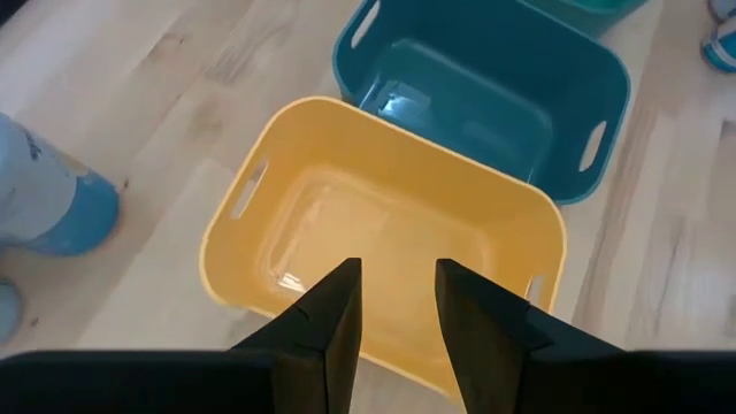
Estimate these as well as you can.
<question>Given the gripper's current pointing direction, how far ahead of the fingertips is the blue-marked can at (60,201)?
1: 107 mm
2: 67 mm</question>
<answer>1: 107 mm</answer>
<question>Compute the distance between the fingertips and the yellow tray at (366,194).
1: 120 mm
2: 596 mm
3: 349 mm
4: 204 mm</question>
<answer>4: 204 mm</answer>
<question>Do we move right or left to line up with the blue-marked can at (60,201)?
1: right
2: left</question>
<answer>2: left</answer>
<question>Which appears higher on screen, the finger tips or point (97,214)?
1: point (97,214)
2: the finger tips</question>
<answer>1: point (97,214)</answer>
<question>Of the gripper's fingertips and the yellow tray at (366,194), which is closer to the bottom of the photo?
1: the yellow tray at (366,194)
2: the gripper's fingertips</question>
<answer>2: the gripper's fingertips</answer>
